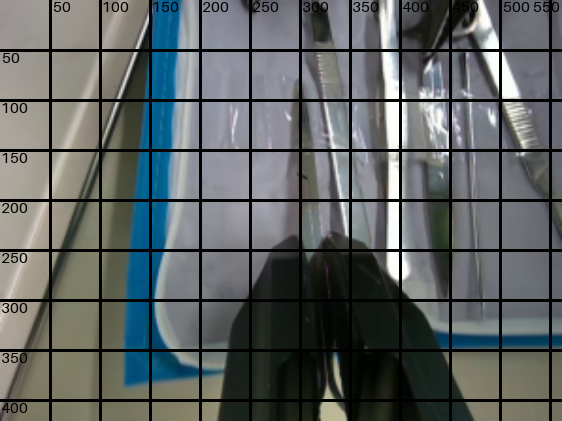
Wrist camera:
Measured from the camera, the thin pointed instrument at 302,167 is 13 centimeters away.
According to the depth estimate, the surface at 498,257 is 13 centimeters from the camera.
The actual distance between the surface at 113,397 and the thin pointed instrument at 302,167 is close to 11 centimeters.
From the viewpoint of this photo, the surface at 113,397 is 12 centimeters away.
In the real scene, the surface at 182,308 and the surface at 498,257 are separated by 11 centimeters, point to point.
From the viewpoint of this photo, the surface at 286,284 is 7 centimeters away.
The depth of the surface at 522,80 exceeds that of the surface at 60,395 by 2 centimeters.
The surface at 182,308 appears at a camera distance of 11 centimeters.
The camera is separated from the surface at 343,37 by 14 centimeters.
